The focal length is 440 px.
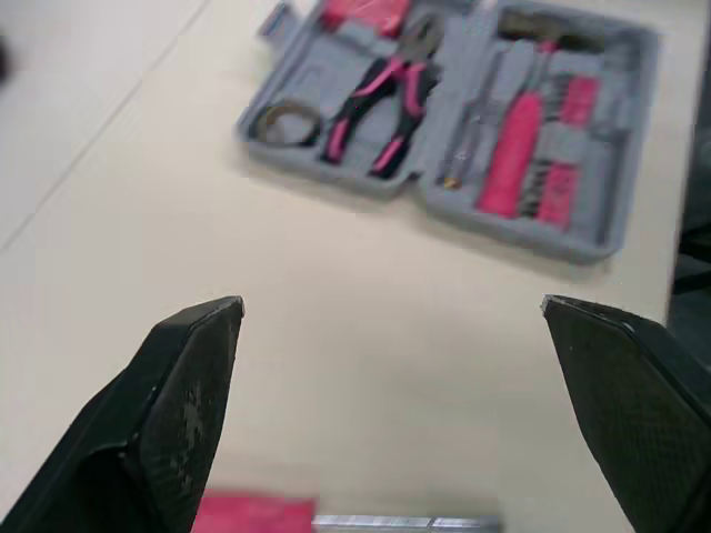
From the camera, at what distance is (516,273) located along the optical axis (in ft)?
0.845

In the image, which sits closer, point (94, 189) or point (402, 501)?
point (402, 501)

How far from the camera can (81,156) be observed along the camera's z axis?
0.308 meters

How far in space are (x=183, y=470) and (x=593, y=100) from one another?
320 millimetres

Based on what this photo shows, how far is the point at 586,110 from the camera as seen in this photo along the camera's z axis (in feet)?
0.924

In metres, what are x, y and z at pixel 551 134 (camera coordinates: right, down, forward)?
(0.123, -0.084, 0.274)

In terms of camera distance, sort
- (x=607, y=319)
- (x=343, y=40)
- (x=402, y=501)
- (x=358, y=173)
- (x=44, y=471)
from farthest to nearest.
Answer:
1. (x=343, y=40)
2. (x=358, y=173)
3. (x=402, y=501)
4. (x=607, y=319)
5. (x=44, y=471)

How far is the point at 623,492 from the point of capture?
7.2 cm

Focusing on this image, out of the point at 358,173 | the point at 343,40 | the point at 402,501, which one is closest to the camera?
the point at 402,501

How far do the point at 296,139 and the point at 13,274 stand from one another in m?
0.198

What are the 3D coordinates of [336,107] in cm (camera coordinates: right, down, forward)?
(-1.4, -10.8, 29.3)

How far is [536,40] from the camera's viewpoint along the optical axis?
0.314 m

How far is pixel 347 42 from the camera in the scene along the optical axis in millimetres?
325

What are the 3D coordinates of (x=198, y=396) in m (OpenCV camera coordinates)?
(-0.027, 0.022, 0.072)

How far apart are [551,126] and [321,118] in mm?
150

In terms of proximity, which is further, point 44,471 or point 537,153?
point 537,153

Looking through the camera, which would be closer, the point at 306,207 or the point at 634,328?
the point at 634,328

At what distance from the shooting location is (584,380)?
3.36 inches

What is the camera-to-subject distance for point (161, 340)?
71mm

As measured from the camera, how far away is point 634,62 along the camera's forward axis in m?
0.305

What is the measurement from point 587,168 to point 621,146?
2.4 cm

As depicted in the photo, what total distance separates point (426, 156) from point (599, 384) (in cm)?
20.9

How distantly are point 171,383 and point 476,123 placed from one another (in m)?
0.272
